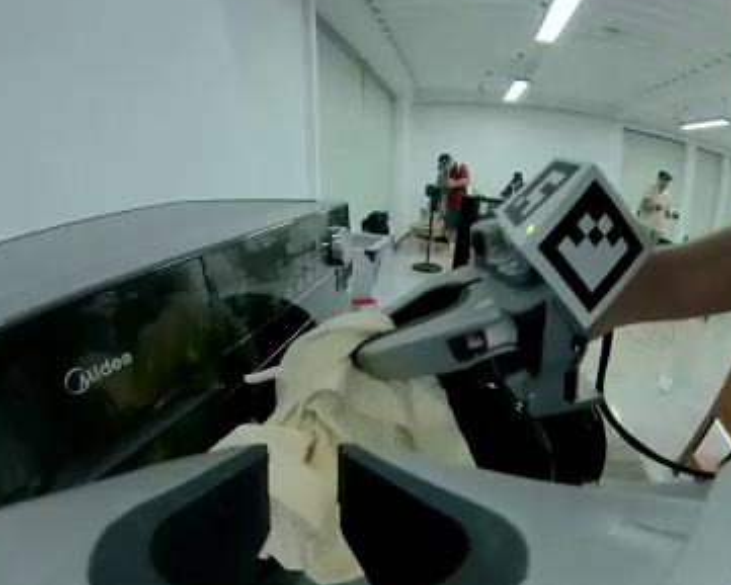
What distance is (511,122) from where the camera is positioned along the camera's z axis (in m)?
4.563

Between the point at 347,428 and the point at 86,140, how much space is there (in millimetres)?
967

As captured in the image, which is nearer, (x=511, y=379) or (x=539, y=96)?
(x=511, y=379)

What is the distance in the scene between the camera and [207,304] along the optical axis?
225 millimetres

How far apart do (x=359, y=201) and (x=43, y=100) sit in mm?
3072

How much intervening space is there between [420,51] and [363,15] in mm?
1320

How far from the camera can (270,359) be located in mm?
327

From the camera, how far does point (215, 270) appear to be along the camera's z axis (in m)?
0.230

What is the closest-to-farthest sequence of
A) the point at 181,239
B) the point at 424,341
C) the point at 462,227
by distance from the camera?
the point at 424,341 → the point at 181,239 → the point at 462,227

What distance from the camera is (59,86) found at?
0.442 metres

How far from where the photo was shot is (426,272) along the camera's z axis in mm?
3778

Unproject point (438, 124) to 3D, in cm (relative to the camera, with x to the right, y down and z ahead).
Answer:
(129.5, -278.3, 479.2)

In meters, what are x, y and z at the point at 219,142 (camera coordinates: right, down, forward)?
(-0.576, -0.626, 1.076)

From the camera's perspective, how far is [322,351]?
21.4 cm

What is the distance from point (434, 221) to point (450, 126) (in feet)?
6.229

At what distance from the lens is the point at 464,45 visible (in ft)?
9.655

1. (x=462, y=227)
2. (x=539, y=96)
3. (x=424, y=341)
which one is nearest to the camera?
(x=424, y=341)

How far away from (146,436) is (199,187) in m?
1.094

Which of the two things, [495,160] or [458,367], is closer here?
[458,367]

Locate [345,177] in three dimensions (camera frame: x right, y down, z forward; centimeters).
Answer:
(-17.1, -111.7, 284.5)

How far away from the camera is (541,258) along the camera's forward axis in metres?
0.149

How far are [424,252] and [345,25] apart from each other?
3.160 m
